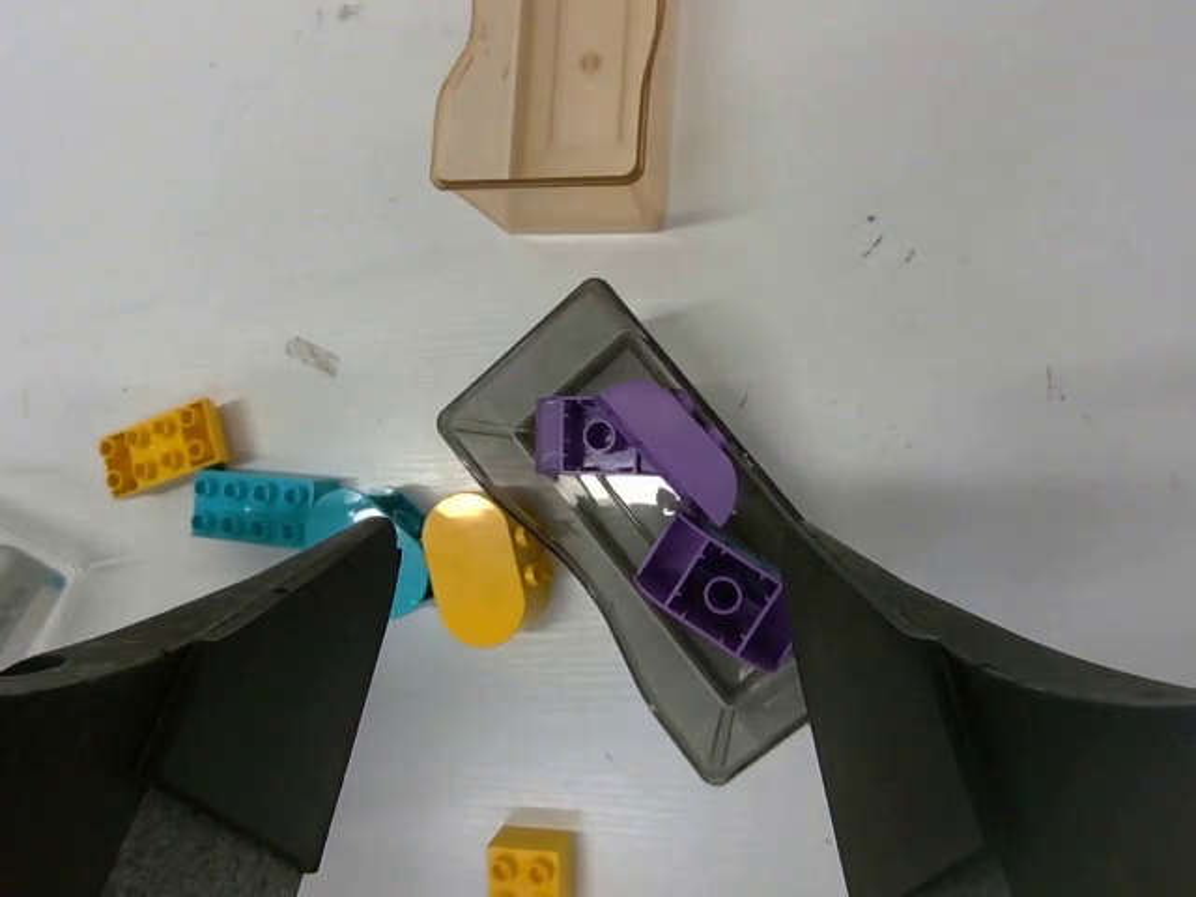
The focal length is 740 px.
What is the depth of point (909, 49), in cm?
29.4
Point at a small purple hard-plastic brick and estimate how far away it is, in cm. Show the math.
Position in the image: (645, 412)
Endpoints: (622, 383), (734, 509)
Span in the image = sqrt((734 - 622)^2 + (509 - 383)^2) = 169 px
Physical span: about 5.9 cm
Depth = focal length * physical span / span in the image = 740 * 5.9 / 169 = 25.8 cm
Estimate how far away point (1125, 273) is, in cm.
27.4
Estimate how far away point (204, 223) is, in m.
0.37
